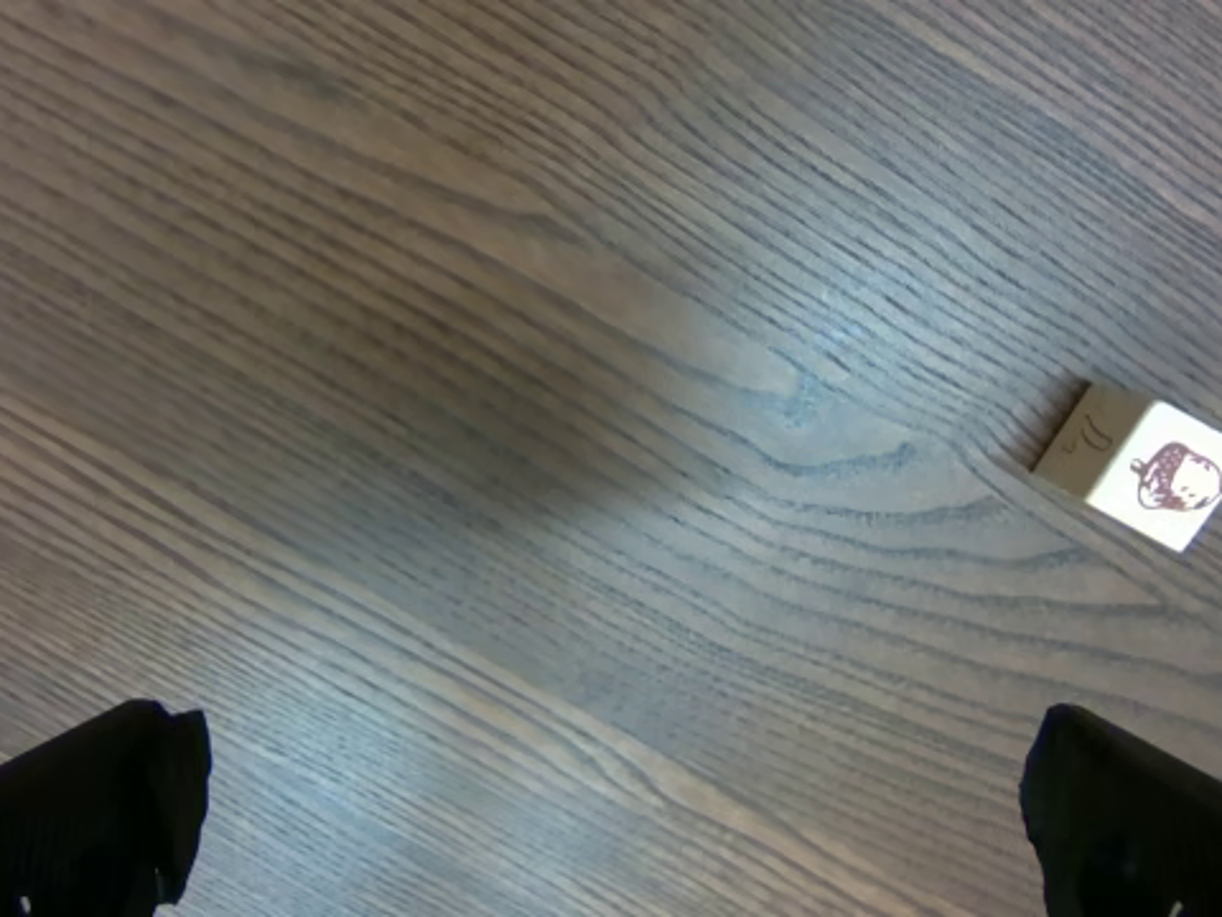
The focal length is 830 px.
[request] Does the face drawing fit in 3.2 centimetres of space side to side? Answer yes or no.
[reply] Yes
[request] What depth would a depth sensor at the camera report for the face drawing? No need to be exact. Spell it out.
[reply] Twenty-one centimetres
